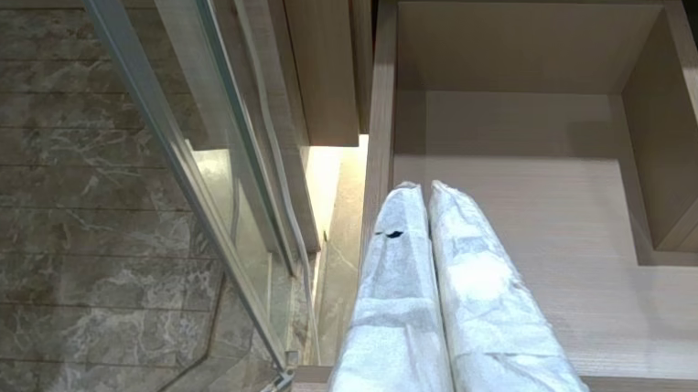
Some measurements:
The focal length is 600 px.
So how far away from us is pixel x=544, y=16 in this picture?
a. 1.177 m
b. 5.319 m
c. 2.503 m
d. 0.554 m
d
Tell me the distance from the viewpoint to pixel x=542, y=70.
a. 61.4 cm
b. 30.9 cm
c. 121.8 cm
a
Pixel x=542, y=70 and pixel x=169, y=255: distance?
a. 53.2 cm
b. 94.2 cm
a
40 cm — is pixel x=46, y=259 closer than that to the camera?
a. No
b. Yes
a
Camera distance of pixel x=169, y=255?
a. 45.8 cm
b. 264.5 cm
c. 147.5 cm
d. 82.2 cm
d
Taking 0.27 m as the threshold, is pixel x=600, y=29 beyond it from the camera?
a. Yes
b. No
a
